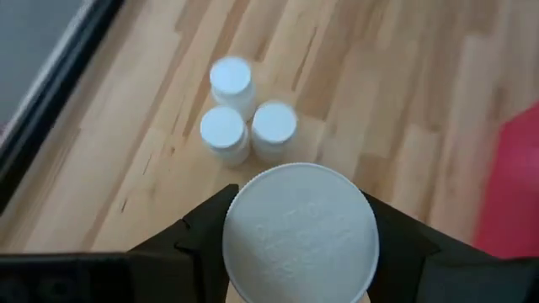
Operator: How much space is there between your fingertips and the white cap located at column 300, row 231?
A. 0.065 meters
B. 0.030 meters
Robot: B.
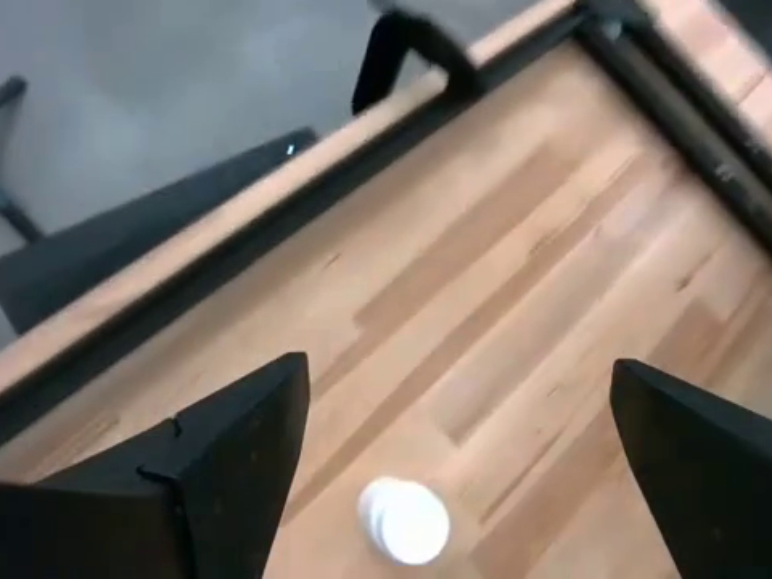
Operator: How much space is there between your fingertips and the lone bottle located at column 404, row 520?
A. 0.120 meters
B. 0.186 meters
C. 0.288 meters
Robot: B.
